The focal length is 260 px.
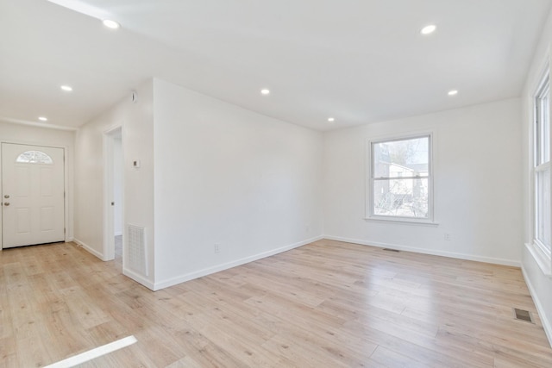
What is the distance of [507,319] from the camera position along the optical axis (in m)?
2.32

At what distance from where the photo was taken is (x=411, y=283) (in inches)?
125

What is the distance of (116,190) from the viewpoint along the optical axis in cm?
617

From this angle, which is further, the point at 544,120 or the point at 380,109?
the point at 380,109

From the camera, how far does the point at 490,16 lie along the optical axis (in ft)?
6.45

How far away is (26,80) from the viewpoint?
10.0 ft

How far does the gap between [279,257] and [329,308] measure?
6.52ft

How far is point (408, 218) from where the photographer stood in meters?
4.81

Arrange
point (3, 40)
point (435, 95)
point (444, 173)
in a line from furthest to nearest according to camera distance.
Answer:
point (444, 173) → point (435, 95) → point (3, 40)

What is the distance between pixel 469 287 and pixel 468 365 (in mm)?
1660

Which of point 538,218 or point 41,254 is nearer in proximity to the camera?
point 538,218

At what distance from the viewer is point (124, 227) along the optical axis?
359 cm

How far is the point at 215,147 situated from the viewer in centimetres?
370

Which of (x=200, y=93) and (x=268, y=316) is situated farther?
(x=200, y=93)

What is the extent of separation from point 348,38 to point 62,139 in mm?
6379

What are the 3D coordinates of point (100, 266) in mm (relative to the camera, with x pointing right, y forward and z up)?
(-2695, 3938, -1271)

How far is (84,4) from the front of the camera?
182cm

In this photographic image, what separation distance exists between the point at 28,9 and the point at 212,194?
246 cm

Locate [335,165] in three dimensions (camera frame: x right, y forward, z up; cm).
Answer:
(135, 576, 41)

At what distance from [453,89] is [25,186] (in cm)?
782

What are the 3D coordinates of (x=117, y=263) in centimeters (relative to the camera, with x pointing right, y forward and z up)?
(-253, 410, -127)

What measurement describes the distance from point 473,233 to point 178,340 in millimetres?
4492

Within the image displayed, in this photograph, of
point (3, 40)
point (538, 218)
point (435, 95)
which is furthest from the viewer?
point (435, 95)
